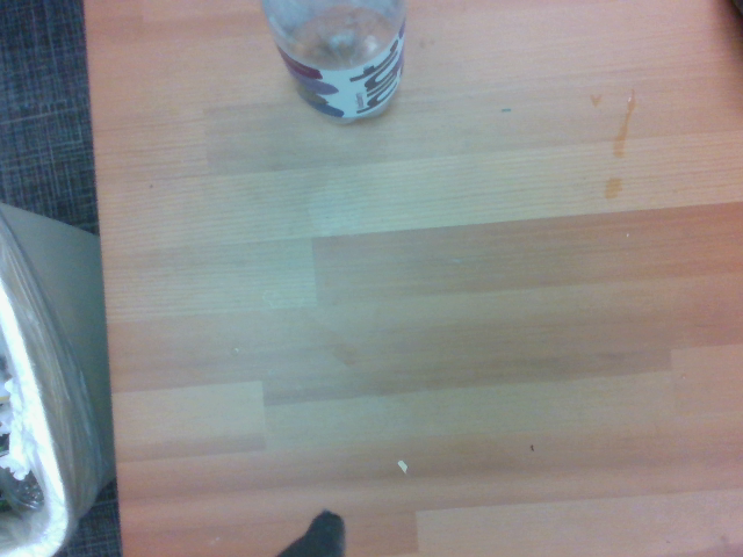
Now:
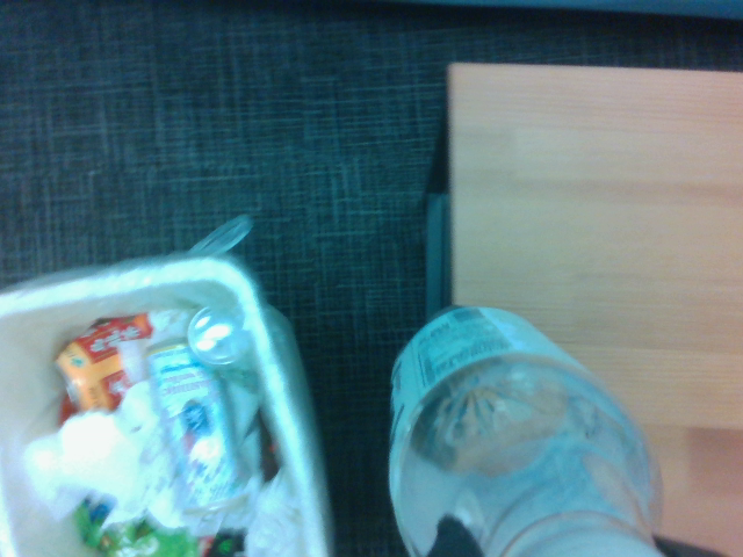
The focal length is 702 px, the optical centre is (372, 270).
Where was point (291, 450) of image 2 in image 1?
[11, 330]
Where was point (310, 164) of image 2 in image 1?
hidden
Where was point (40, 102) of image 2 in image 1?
out of view
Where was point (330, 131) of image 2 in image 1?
hidden
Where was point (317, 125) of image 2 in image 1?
hidden
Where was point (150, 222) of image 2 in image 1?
out of view
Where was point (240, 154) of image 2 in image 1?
[44, 91]
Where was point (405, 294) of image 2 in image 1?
hidden
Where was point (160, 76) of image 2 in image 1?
out of view
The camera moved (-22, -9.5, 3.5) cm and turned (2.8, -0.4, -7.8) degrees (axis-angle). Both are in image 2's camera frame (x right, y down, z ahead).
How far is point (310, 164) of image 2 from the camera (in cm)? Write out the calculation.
In image 1: hidden, so can't triangulate
Estimated depth ≈ 90.7 cm
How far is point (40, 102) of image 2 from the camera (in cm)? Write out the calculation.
In image 1: out of view, so can't triangulate
Estimated depth ≈ 92.4 cm
